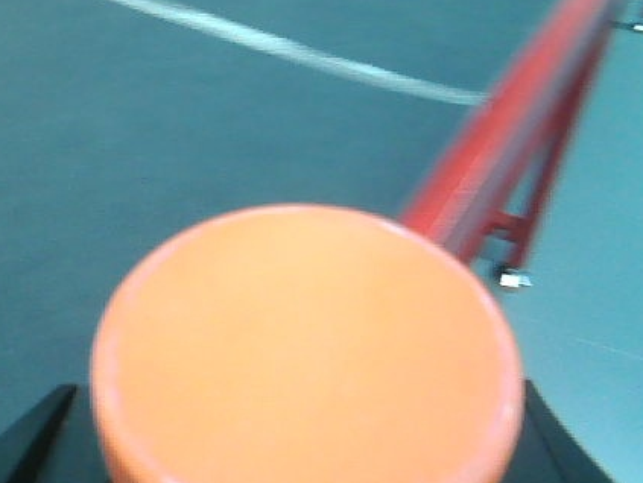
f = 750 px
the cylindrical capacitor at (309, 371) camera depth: 3.5 inches.
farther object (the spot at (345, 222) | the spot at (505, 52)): The spot at (505, 52).
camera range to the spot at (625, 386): 54.1 inches.
